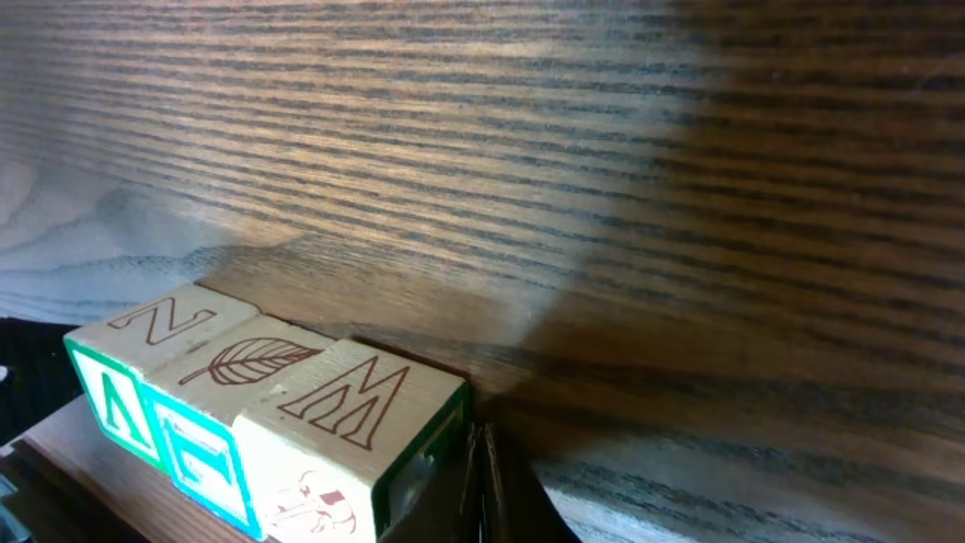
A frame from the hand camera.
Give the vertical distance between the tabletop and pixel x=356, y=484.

Around 29 mm.

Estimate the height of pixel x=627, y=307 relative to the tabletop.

Around 0 mm.

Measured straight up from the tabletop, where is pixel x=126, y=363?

Around 29 mm.

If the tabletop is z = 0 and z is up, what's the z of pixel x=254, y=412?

Around 27 mm.

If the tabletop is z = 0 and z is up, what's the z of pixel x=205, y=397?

Around 27 mm.

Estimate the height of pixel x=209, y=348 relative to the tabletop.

Around 17 mm.

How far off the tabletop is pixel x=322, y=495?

Around 29 mm.

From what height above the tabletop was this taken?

Around 66 mm.

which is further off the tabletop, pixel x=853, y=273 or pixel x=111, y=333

Pixel x=111, y=333.

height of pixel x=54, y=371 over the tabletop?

Around 33 mm.

